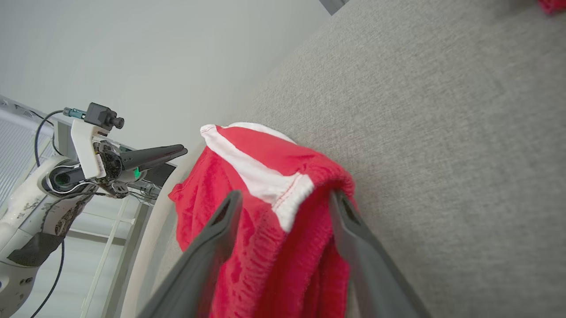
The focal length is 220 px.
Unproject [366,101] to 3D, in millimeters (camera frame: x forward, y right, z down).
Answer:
(149, 58, -52)

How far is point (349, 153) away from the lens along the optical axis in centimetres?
14.1

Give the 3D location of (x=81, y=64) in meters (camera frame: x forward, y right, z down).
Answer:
(0.635, -0.613, -0.344)

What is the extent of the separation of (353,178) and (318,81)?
120mm

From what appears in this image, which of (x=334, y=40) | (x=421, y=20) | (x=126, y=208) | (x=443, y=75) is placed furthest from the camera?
(x=126, y=208)

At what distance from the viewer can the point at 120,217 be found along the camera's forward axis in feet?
6.91

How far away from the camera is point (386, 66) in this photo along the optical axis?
14.9 cm

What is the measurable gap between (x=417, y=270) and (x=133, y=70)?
0.85m

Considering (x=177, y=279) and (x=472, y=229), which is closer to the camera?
(x=177, y=279)

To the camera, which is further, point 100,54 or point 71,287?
point 71,287

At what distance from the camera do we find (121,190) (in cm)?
32.4

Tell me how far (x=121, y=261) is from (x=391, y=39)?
103.00 inches

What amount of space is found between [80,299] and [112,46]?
2216 millimetres

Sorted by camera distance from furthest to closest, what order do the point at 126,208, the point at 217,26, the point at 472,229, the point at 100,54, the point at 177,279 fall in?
the point at 126,208 > the point at 100,54 > the point at 217,26 > the point at 472,229 > the point at 177,279

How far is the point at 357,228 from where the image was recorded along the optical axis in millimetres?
81

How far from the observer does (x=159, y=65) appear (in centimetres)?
64.0

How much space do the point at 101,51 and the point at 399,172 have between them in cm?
84.1

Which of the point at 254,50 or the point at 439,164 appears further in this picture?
the point at 254,50

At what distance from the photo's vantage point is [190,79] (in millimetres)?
678

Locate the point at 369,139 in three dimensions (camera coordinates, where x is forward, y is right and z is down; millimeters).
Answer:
(134, 54, -23)

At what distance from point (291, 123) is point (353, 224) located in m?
0.15

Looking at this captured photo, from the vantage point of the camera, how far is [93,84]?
698 millimetres

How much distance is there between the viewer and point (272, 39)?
562 mm
